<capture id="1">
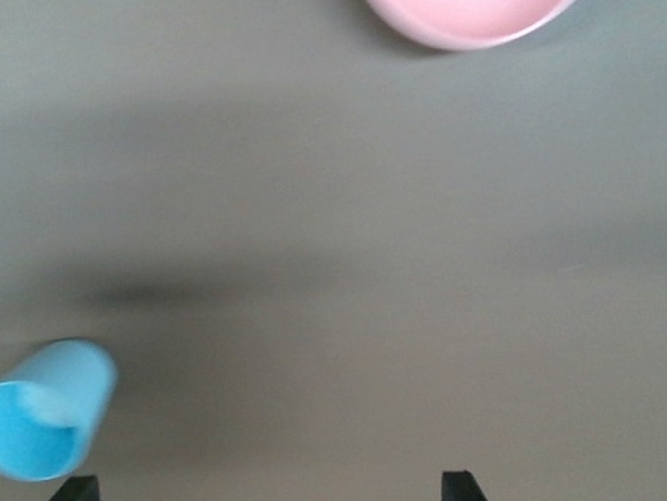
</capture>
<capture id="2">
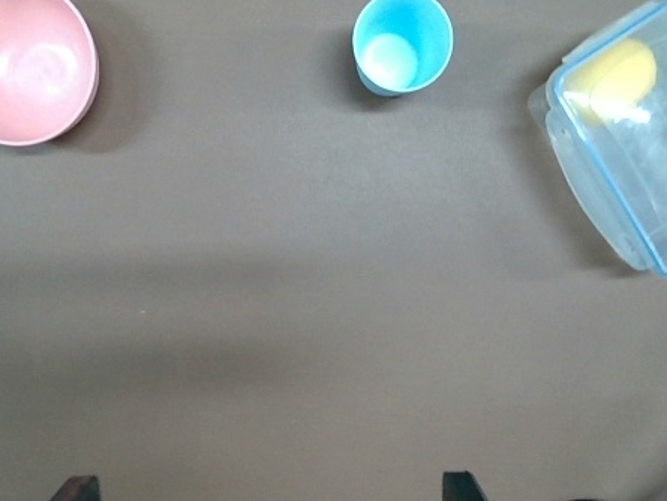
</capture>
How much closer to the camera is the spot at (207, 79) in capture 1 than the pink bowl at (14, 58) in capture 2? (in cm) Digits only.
12.0

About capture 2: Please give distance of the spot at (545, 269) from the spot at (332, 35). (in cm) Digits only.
29.0

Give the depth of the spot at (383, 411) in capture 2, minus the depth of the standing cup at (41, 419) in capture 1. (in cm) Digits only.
15.0

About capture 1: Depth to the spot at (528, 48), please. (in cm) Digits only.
36.8

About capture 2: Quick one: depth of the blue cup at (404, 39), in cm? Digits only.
51.8

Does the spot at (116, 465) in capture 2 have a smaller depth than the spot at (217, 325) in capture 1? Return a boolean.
False

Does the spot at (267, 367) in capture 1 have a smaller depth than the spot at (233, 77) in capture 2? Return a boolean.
True

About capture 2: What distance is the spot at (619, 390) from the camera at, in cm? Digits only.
56.3

